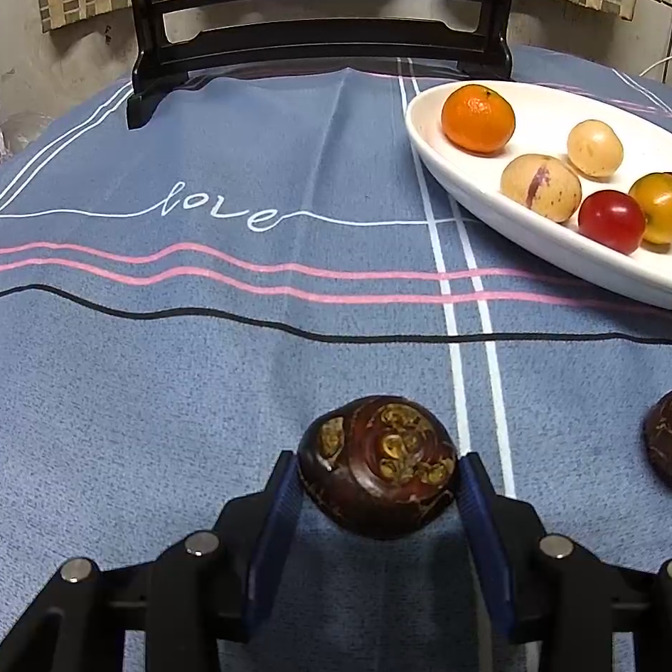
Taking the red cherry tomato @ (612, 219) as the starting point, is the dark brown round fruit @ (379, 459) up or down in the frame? Down
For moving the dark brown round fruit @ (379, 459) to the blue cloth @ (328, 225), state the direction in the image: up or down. Up
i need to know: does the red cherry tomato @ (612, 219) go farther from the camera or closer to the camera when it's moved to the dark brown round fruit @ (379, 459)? Closer
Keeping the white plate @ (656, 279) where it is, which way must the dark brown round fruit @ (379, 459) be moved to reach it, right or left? Right
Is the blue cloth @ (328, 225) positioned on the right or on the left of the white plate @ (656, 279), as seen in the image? Left
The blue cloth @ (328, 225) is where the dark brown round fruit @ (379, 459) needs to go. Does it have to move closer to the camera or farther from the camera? Farther
